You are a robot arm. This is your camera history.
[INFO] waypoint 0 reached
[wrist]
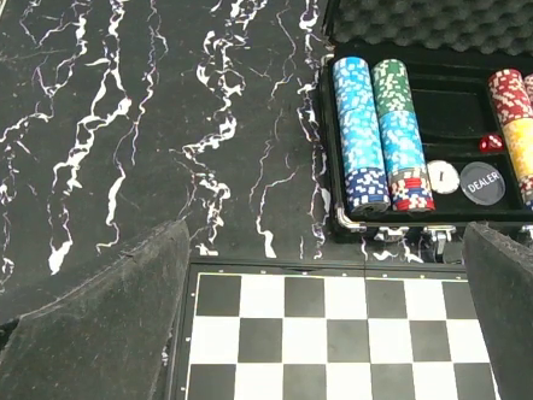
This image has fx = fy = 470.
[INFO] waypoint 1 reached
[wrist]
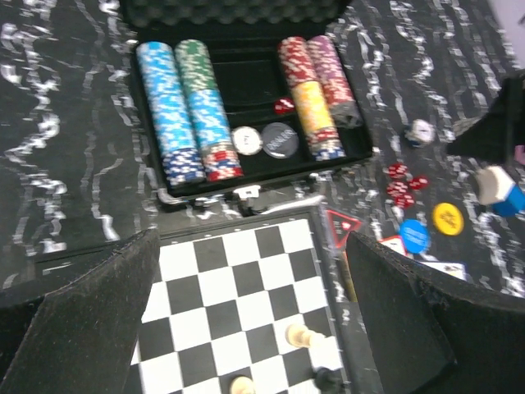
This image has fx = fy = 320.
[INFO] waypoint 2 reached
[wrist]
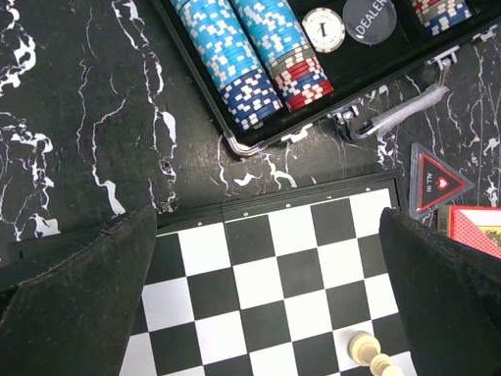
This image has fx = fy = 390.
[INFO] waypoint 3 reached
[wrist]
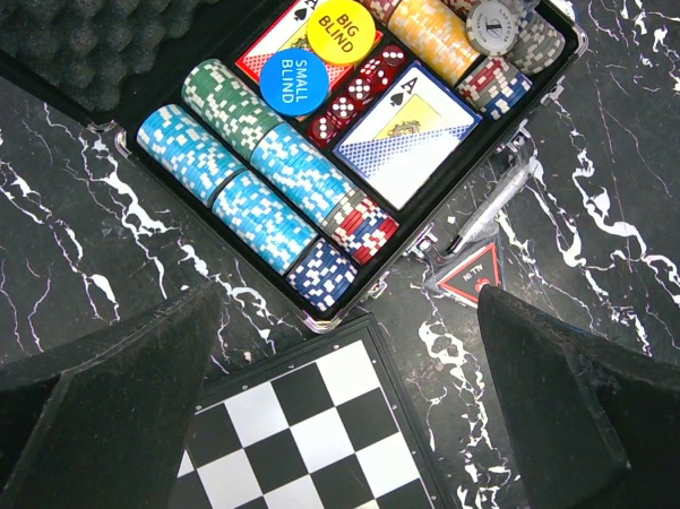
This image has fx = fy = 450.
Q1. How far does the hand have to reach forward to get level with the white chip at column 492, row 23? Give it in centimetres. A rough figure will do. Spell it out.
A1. twenty-three centimetres

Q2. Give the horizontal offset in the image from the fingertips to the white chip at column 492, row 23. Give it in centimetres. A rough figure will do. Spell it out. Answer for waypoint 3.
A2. ten centimetres to the right

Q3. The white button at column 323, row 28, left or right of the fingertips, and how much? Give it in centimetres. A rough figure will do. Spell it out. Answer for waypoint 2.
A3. five centimetres to the right

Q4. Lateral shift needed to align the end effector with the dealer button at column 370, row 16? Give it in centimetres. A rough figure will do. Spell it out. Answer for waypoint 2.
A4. nine centimetres to the right

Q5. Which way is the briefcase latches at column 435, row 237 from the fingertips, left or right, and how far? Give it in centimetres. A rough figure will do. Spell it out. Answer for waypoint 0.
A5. ten centimetres to the right

